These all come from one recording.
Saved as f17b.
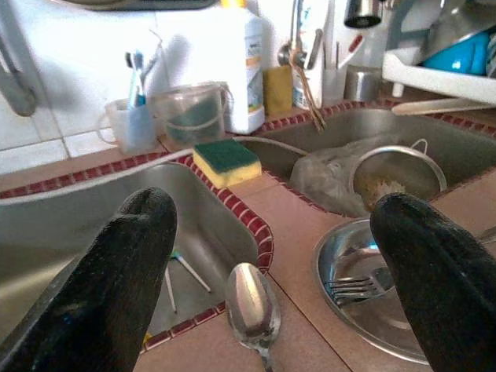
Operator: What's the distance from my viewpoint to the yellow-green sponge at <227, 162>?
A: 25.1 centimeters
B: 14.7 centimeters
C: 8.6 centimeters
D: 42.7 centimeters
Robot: D
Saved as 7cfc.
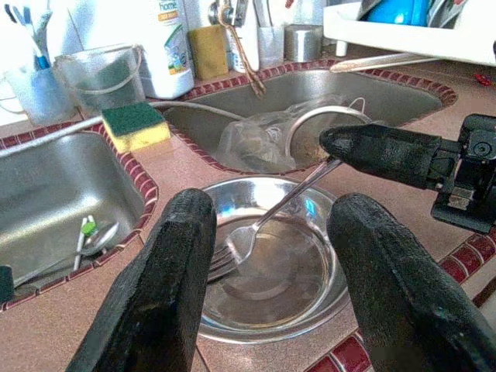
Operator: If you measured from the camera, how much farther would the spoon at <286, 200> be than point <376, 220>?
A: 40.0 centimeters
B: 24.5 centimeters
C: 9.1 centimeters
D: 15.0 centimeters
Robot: D
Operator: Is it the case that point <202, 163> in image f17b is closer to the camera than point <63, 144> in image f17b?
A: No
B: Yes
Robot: B
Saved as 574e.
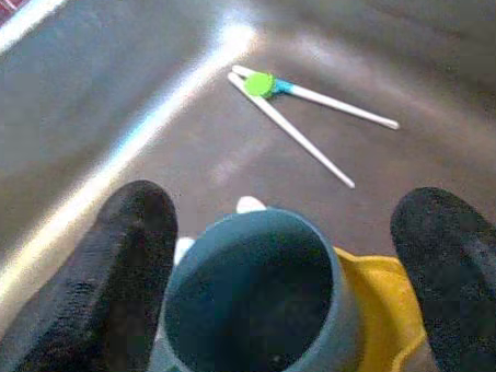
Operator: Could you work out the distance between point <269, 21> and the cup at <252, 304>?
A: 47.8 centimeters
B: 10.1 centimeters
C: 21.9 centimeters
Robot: C
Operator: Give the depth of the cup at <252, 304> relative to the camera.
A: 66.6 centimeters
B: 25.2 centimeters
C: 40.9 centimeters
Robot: B
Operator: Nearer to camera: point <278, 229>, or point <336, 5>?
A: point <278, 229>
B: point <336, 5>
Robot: A
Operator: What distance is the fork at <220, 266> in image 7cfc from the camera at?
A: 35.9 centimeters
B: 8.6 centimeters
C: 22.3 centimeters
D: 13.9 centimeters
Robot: C
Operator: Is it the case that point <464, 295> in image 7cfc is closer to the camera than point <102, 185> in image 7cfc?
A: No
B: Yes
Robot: B
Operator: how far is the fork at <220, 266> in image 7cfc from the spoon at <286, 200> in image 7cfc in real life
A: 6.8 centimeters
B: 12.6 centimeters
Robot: A
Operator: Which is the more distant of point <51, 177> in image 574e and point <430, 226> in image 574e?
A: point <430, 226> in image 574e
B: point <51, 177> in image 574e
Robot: B
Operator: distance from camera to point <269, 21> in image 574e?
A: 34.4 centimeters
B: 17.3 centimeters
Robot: A
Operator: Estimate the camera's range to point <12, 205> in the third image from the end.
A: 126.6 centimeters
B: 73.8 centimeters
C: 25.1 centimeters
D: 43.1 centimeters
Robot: D
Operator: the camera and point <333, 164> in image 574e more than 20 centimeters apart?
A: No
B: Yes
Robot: B
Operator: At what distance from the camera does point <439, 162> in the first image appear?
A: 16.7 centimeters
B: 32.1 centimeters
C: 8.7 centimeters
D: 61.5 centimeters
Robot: D
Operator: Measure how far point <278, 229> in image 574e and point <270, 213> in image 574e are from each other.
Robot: 1.4 centimeters
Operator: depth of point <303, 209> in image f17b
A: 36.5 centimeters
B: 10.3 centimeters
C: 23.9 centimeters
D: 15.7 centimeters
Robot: A
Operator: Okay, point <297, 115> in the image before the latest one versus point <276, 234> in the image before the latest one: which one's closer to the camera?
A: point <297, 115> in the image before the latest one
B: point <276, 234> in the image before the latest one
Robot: B
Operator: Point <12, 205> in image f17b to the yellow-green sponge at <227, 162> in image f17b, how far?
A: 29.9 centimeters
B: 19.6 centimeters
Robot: A
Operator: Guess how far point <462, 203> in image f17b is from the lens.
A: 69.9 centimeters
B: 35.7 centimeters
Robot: B
